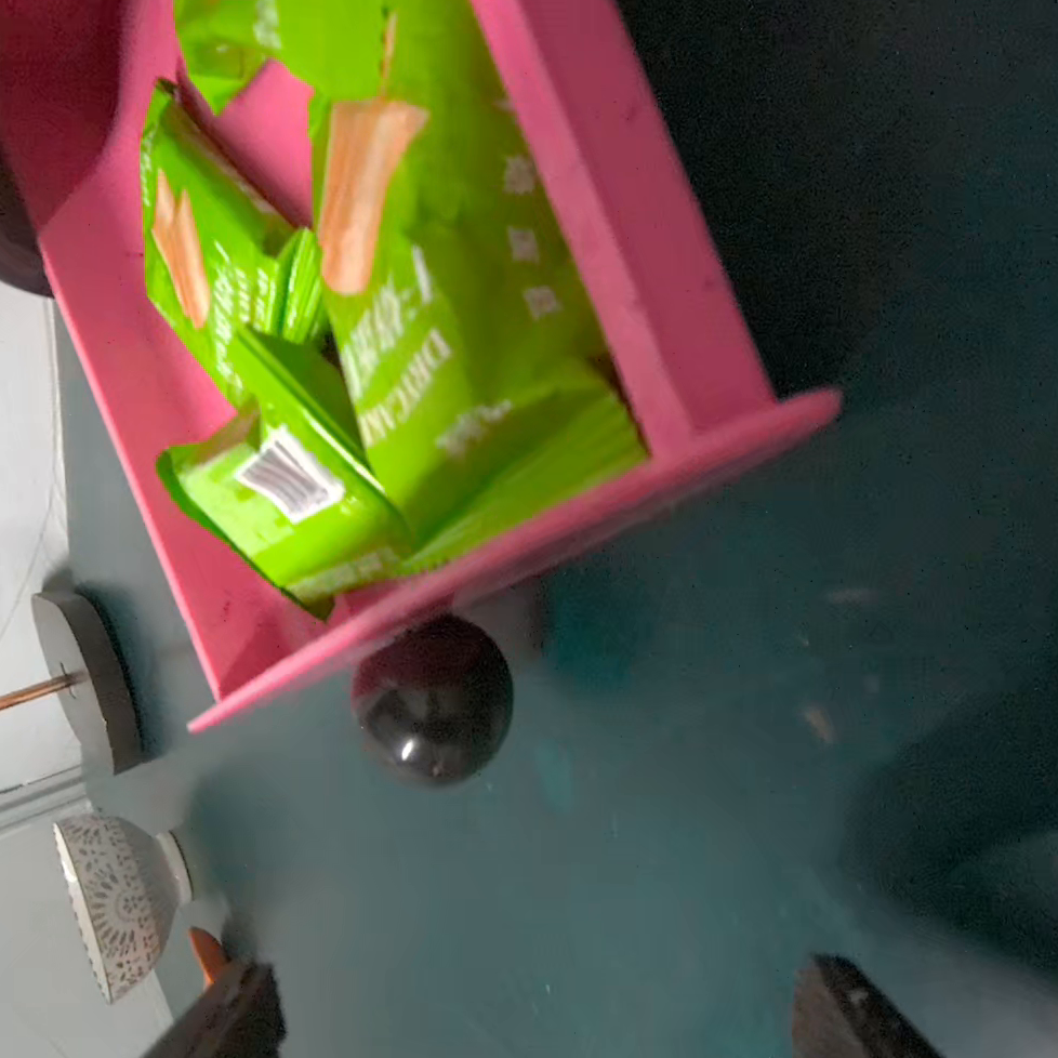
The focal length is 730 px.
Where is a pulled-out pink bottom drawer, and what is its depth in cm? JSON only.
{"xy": [82, 25], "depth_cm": 17.7}
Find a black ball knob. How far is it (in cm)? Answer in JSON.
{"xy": [436, 678], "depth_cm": 12.8}
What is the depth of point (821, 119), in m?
0.09
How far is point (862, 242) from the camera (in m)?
0.09
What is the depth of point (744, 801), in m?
0.12
